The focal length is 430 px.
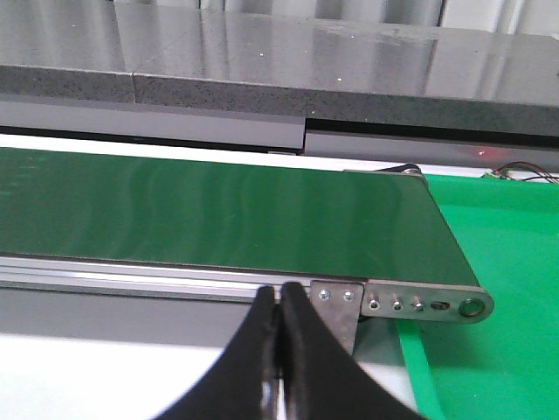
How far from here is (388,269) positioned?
0.928 ft

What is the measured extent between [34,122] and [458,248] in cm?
55.3

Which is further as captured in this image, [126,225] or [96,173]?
[96,173]

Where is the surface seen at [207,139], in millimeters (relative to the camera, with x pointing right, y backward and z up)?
(-95, -593, 83)

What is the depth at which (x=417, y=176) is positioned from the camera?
0.402 meters

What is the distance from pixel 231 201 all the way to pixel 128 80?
28.6cm

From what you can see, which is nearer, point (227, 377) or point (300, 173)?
point (227, 377)

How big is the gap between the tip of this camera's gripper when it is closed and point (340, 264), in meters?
0.172

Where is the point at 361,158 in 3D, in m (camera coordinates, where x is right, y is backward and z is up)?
(0.118, -0.601, 0.057)

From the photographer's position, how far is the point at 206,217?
1.054ft

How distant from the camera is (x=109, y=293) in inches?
11.82

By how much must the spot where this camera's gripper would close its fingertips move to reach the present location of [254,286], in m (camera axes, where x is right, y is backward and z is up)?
(-0.017, -0.159, -0.023)

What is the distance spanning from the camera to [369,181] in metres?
0.387

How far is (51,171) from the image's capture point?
36.6 cm

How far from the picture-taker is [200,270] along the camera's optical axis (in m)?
0.273

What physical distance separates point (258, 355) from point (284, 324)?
1.3 centimetres

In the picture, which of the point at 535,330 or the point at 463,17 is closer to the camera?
the point at 535,330

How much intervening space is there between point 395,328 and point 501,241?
0.635 ft

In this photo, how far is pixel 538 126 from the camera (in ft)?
1.806

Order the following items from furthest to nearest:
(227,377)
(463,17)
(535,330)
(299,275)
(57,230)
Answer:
(463,17)
(535,330)
(57,230)
(299,275)
(227,377)

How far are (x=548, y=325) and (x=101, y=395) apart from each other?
0.331m

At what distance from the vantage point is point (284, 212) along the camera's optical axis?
0.334 meters

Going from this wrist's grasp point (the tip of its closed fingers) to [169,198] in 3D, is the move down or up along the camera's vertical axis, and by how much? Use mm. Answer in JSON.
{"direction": "up", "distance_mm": 33}

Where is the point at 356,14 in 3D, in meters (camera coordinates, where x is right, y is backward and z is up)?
(0.198, -1.071, 0.458)

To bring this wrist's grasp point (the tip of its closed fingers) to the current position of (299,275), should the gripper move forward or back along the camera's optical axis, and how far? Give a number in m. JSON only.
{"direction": "forward", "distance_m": 0.157}

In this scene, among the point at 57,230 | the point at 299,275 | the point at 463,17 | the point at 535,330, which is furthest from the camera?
the point at 463,17

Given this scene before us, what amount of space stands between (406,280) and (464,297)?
36 millimetres
